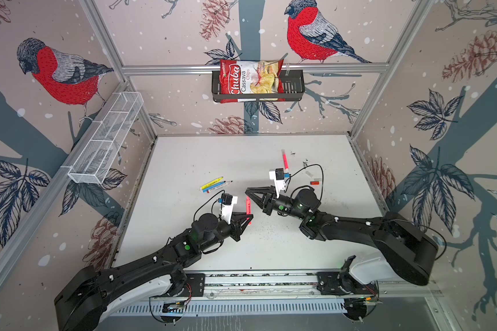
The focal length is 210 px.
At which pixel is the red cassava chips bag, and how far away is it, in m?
(237, 76), 0.891 m
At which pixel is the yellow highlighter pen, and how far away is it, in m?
(214, 181), 1.022 m
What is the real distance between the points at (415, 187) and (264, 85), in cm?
72.1
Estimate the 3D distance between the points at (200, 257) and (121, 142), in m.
0.509
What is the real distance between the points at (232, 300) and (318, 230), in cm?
39.2
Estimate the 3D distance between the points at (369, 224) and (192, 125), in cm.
100.1
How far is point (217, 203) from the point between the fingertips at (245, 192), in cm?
11.0
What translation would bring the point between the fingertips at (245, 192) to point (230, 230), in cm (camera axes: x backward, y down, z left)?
5.3, 11.1, 5.0
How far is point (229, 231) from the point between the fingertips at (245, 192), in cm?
13.7
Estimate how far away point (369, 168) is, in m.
1.125
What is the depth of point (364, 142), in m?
1.178
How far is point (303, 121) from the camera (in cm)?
122.4
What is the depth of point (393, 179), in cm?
93.7
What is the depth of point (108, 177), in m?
0.882
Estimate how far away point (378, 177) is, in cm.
105.2
